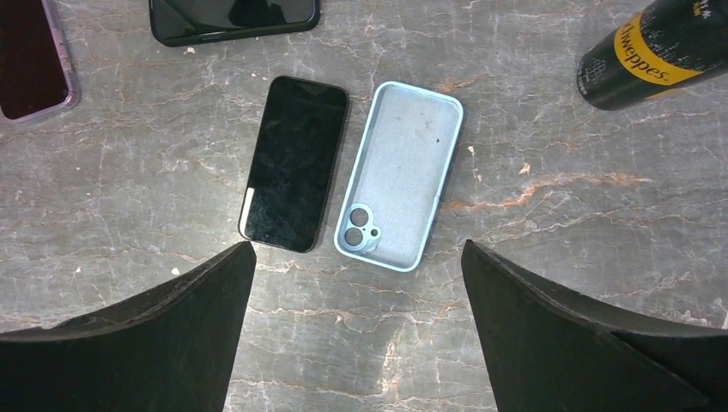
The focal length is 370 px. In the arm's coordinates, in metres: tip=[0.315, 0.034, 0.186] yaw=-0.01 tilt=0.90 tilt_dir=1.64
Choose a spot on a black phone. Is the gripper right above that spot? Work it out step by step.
Black phone: at (306, 105)
Spot straight below the gripper: (377, 230)
Error right in the image ≈ -0.061 m
Error up in the image ≈ 0.108 m
Image right, in the arm's axes = (cos(yaw), sin(yaw)) = (cos(-0.01), sin(-0.01)) = (1.000, -0.010)
Image up, in the arm's axes = (-sin(yaw), cos(yaw)) = (0.010, 1.000)
Move = error right * image right + error up * image up = -0.061 * (1.000, -0.010) + 0.108 * (0.010, 1.000) = (-0.060, 0.109) m
Target = tip + move = (0.315, 0.034) + (-0.060, 0.109) = (0.255, 0.143) m
Length of the move = sqrt((-0.060)^2 + 0.109^2) = 0.124 m
Lined up (within 0.02 m)? 0.124 >= 0.02, so no
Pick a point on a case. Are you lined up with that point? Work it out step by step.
Case: at (415, 115)
Spot straight below the gripper: (377, 230)
Error right in the image ≈ 0.033 m
Error up in the image ≈ 0.098 m
Image right, in the arm's axes = (cos(yaw), sin(yaw)) = (cos(-0.01), sin(-0.01)) = (1.000, -0.010)
Image up, in the arm's axes = (-sin(yaw), cos(yaw)) = (0.010, 1.000)
Move = error right * image right + error up * image up = 0.033 * (1.000, -0.010) + 0.098 * (0.010, 1.000) = (0.034, 0.098) m
Target = tip + move = (0.315, 0.034) + (0.034, 0.098) = (0.349, 0.132) m
Length of the move = sqrt(0.034^2 + 0.098^2) = 0.104 m
Lined up (within 0.02 m)? 0.104 >= 0.02, so no
